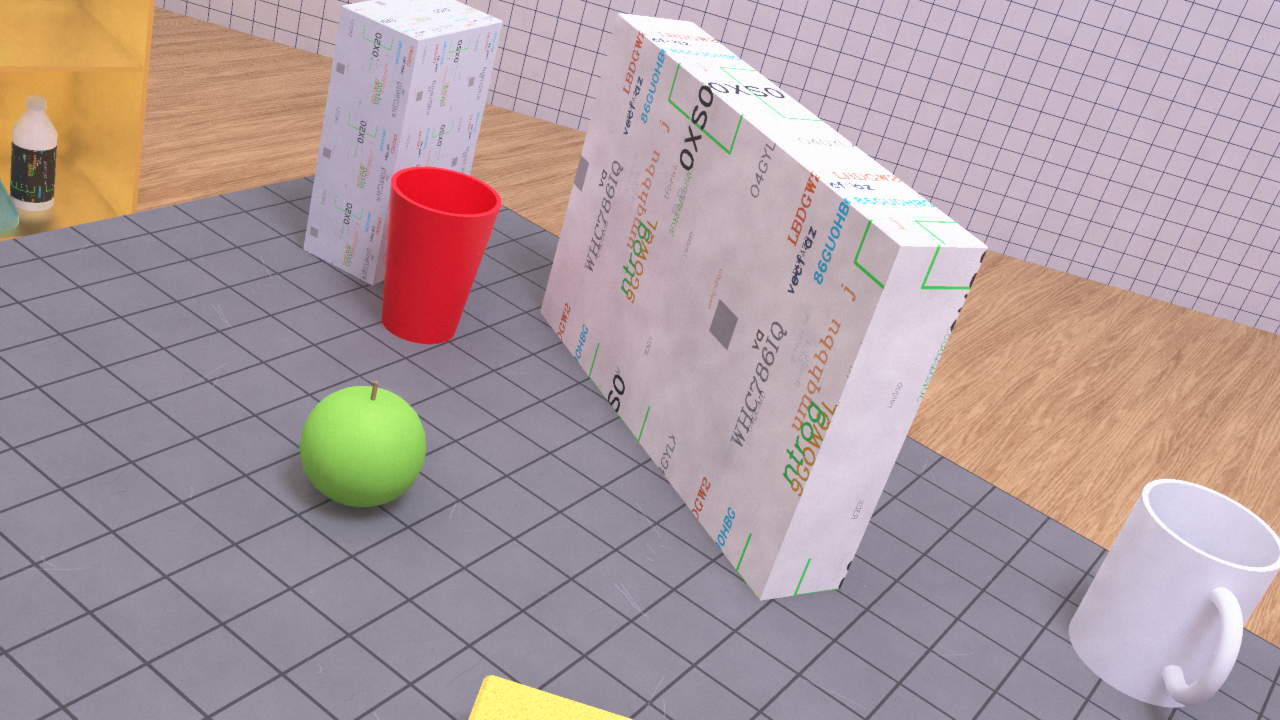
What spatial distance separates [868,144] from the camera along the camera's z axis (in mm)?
3129

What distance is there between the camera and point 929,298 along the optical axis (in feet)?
2.052

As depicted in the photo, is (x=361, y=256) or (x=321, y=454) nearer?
(x=321, y=454)

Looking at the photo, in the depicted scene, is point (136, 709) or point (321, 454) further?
point (321, 454)

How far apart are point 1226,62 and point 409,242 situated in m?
2.667

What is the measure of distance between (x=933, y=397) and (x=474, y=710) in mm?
2023

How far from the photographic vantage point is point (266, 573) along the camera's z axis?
2.027 ft

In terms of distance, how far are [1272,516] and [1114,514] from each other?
37.0 cm

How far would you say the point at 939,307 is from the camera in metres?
0.632

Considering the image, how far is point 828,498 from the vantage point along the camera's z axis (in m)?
0.675

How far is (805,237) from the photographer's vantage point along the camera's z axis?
2.150 ft

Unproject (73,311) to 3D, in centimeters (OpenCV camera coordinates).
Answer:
(-32.3, -2.8, 76.0)

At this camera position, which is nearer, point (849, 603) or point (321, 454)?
point (321, 454)

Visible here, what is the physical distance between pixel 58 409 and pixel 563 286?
32.3cm

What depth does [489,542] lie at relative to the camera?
2.232ft

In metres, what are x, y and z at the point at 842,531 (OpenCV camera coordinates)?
(0.106, 0.090, 0.696)

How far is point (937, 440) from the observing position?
232.7 cm
